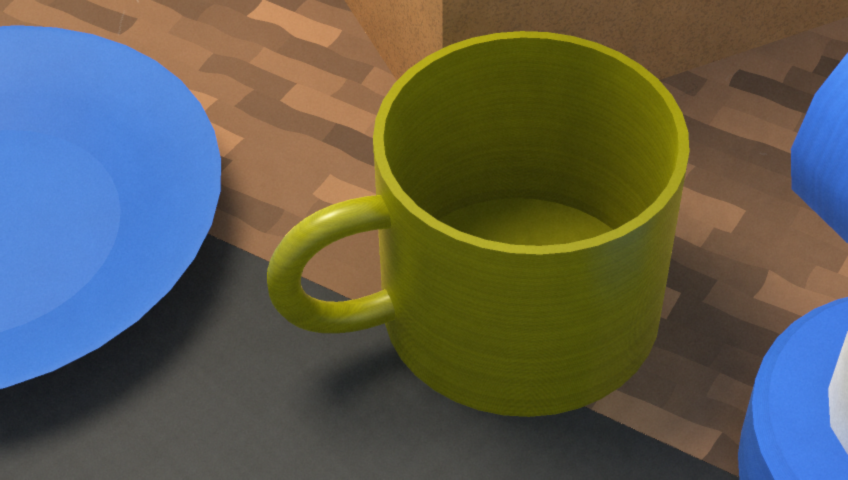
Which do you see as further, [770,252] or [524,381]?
[770,252]

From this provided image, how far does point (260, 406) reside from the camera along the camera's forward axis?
0.447 m

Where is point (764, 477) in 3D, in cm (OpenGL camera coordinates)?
(9.4, -6.5, -39.8)

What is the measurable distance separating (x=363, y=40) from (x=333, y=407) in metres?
0.171

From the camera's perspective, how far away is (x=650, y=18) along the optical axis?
1.688 feet

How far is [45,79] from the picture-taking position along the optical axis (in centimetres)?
52.7

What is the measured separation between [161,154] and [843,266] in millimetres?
234

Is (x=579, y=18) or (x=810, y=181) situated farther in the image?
(x=579, y=18)

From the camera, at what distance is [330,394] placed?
1.474 ft

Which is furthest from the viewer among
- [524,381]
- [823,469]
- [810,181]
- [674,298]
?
[674,298]

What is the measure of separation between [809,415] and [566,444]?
0.075m

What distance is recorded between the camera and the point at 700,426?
1.440 feet

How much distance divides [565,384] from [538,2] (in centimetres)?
13.4

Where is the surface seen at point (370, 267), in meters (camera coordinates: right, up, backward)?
(-0.018, -0.009, -0.483)

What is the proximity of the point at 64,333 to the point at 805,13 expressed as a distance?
29.9 centimetres

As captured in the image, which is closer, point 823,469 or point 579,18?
point 823,469

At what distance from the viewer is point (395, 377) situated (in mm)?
453

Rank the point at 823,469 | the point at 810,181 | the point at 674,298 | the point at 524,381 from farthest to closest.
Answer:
the point at 674,298 → the point at 524,381 → the point at 823,469 → the point at 810,181

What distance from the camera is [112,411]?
44.6cm

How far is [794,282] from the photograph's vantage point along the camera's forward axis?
476 mm

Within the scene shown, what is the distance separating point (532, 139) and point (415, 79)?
5.8 cm

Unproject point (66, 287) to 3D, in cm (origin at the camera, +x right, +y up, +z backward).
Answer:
(-11.7, -1.6, -47.4)

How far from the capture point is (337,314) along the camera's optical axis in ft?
1.437
